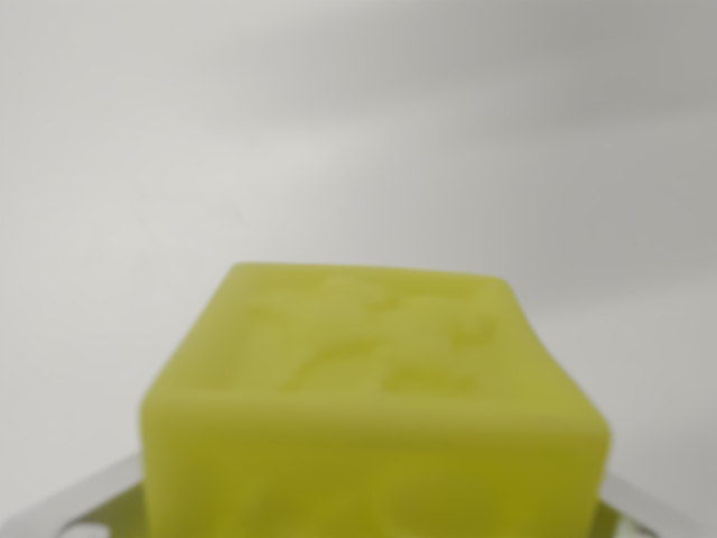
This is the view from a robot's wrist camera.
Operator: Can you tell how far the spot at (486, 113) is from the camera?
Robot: ~13.5 in
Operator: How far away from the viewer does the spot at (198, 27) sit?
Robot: ~13.0 in
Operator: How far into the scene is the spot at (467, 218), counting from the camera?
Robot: ~14.2 in
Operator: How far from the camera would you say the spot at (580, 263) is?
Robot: ~14.5 in
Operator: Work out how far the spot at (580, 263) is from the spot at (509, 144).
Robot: ~3.6 in
